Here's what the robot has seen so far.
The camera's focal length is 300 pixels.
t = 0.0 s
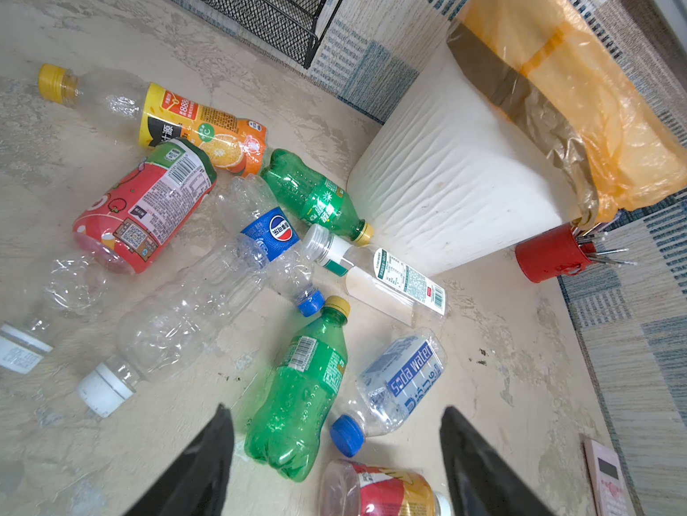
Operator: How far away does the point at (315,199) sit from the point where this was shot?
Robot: Depth: 35.7 cm.
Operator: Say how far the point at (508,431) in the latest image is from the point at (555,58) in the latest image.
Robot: I get 46.0 cm.
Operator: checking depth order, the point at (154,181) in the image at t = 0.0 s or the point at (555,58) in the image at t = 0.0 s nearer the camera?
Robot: The point at (555,58) in the image at t = 0.0 s.
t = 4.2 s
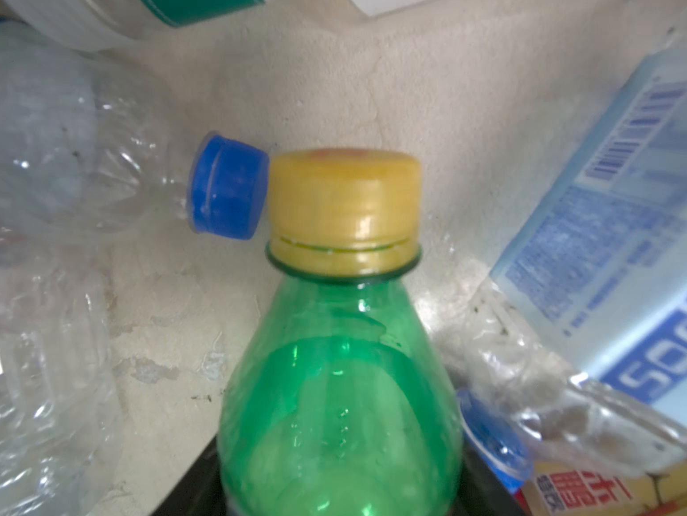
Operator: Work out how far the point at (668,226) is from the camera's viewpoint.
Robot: Somewhere near 6.6 cm.
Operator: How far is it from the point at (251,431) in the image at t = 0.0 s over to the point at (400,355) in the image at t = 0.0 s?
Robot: approx 16.8 cm
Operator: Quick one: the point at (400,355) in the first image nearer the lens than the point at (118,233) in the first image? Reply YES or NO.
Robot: NO
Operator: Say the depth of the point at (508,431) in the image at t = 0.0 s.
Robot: Its depth is about 46.0 cm.
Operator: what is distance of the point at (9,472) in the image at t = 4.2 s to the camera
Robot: The camera is 10.4 cm from the point at (9,472) in the image at t = 4.2 s.
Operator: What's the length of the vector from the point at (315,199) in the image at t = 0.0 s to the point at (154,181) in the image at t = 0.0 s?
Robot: ~16.6 cm
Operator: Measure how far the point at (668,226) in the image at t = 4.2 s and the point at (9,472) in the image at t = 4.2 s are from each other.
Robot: 20.6 cm
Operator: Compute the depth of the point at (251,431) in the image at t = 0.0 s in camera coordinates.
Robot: It's about 25.3 cm away.
